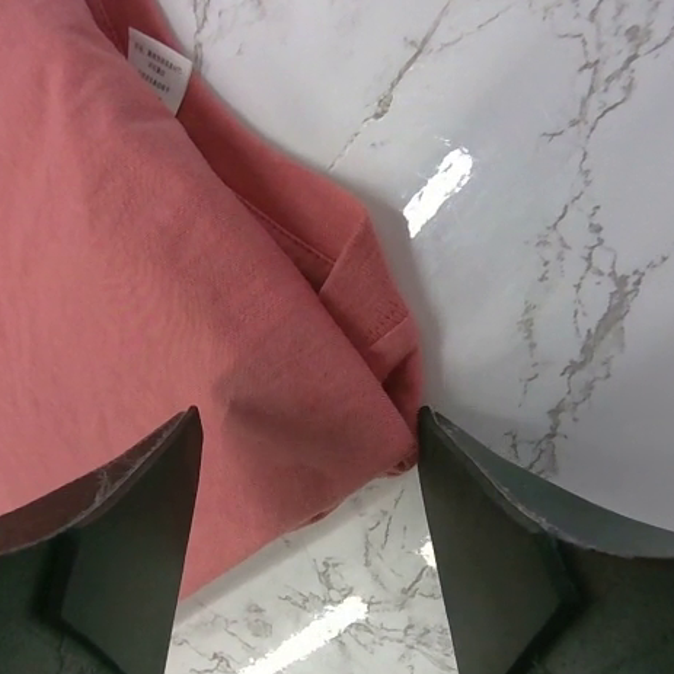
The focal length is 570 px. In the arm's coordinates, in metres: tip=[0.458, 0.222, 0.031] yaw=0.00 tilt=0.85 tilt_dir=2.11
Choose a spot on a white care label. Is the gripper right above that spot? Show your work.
White care label: pixel (162, 70)
Where the gripper would land: (307, 430)
Error right in the image ≈ -0.061 m
Error up in the image ≈ 0.102 m
Image right, in the arm's axes = (cos(yaw), sin(yaw)) = (cos(0.00), sin(0.00)) = (1.000, 0.000)
Image up, in the arm's axes = (-sin(yaw), cos(yaw)) = (0.000, 1.000)
Move = error right · image right + error up · image up = -0.061 · (1.000, 0.000) + 0.102 · (0.000, 1.000) = (-0.061, 0.102) m
Target = tip + move = (0.458, 0.222) + (-0.061, 0.102) = (0.397, 0.324) m
Length of the move = √((-0.061)² + 0.102²) = 0.119 m
Lined up (within 0.02 m)? 0.119 ≥ 0.02, so no
